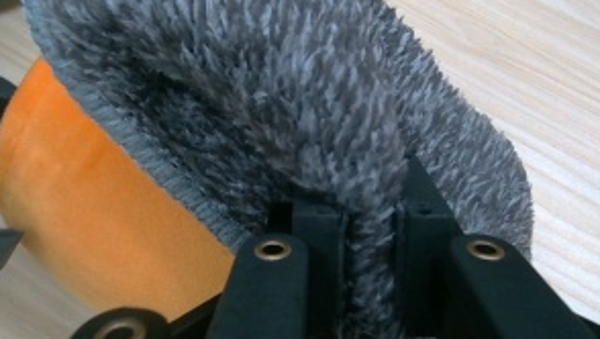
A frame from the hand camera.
Would you say point x=580, y=141 or the plush at pixel x=86, y=203 is farther from the camera? That would be point x=580, y=141.
i need the depth for the cloth at pixel x=272, y=68 About 0.074 m from the camera.
Where along the depth axis is point x=178, y=192, counting from the camera? Roughly 0.088 m from the viewpoint.
What's the z-distance of point x=103, y=64 from the camera? Approximately 0.080 m.
distance from camera to point x=245, y=221? 0.088 m.
